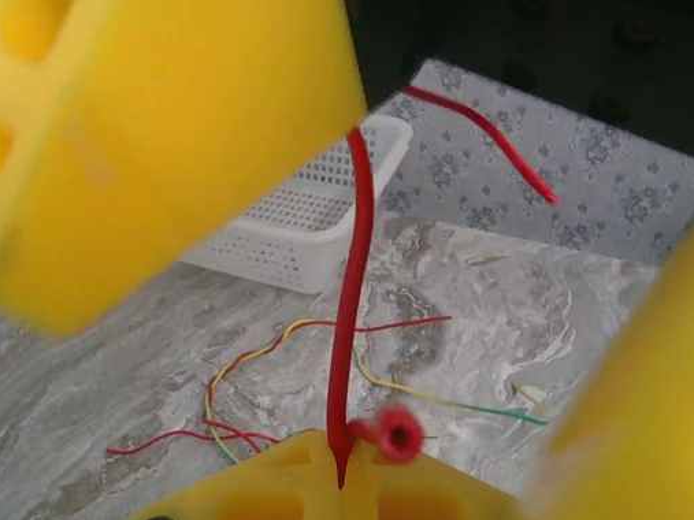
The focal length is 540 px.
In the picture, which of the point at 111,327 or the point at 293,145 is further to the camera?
the point at 111,327

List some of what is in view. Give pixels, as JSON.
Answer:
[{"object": "thin red cable", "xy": [351, 289]}]

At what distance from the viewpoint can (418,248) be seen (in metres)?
0.62

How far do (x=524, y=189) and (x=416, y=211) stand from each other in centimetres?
14.8

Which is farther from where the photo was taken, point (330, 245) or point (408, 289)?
point (408, 289)

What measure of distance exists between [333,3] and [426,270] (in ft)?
1.73

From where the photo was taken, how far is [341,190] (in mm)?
695

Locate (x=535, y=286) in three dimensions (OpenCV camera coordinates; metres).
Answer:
(0.196, 0.028, 0.562)

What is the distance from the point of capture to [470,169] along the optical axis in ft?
2.23

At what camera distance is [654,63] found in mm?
75

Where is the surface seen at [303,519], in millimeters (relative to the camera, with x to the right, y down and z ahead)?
(-5, 31, 64)

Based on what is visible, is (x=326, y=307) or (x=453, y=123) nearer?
(x=326, y=307)

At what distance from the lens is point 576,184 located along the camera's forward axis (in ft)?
2.10

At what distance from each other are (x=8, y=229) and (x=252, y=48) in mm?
32

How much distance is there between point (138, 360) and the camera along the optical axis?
1.611ft

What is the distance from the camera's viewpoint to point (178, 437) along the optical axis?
1.399 ft

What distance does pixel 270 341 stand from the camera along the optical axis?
507 mm

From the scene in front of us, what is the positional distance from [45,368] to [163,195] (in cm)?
50.9
